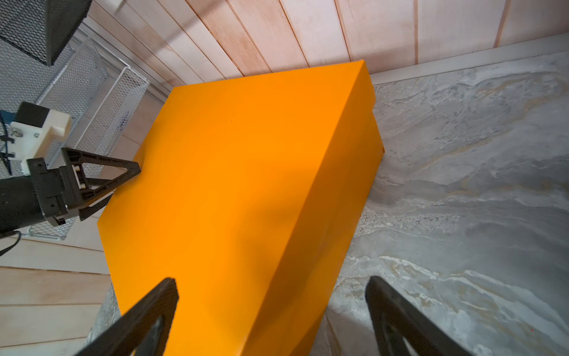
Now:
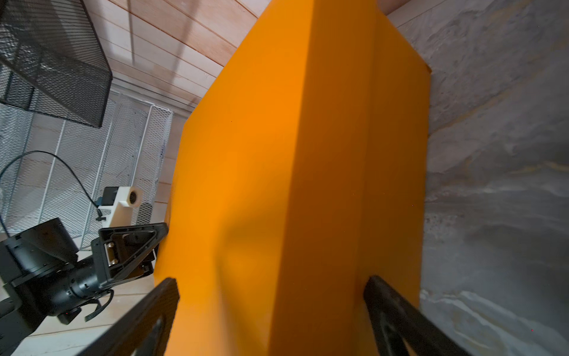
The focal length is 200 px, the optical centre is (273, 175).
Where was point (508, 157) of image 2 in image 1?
[494, 179]
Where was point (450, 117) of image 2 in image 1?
[452, 148]
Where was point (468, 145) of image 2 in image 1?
[466, 168]
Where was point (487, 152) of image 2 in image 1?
[480, 174]
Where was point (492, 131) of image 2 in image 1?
[482, 161]
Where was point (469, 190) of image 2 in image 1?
[468, 198]
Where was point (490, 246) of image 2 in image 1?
[485, 237]
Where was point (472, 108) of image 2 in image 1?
[468, 144]
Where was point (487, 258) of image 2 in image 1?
[482, 245]
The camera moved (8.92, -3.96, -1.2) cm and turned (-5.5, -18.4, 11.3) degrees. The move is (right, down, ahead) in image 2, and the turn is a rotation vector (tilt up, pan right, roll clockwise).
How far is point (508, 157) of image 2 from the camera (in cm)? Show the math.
Match in image 1: (494, 179)
Lens distortion: small
With the camera's turn undone = (494, 179) rotated by (5.5, 18.4, -11.3) degrees = (726, 73)
Parallax in x = 726 - 508 = 218 px
Pixels from centre = 726 - 273 = 453 px
Depth = (focal length · move right - pixels from centre · move ahead) / parallax = (200 · 8.92 - 453 · (-1.2)) / 218 = (1784 - (-543.6)) / 218 = 2327.6 / 218 = 10.7 cm
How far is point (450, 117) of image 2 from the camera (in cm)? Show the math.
Match in image 1: (452, 148)
Lens distortion: small
With the camera's turn undone = (452, 148) rotated by (5.5, 18.4, -11.3) degrees = (615, 47)
Parallax in x = 615 - 450 = 165 px
Pixels from centre = 615 - 273 = 342 px
Depth = (focal length · move right - pixels from centre · move ahead) / parallax = (200 · 8.92 - 342 · (-1.2)) / 165 = (1784 - (-410.4)) / 165 = 2194.4 / 165 = 13.3 cm
